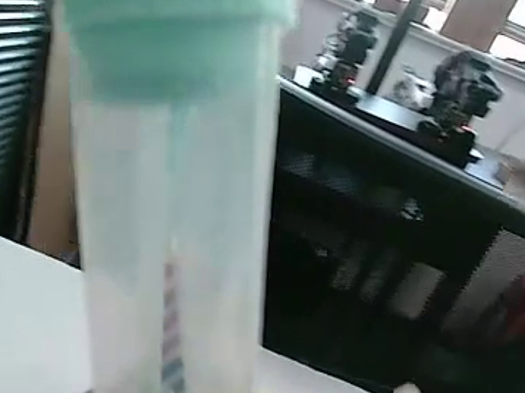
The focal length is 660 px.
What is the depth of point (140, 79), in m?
0.102
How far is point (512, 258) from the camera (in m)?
0.622
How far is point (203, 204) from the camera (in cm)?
10.9
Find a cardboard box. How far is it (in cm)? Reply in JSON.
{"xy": [480, 12], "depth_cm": 190.9}
